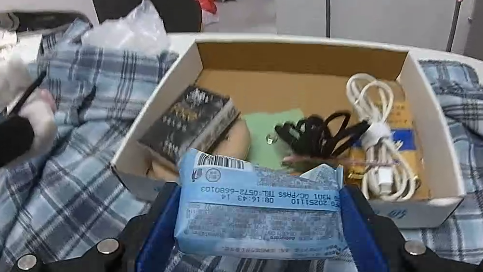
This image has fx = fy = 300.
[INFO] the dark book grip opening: 6.5 cm
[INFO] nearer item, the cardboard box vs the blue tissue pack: The blue tissue pack
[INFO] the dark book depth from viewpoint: 20.7 cm
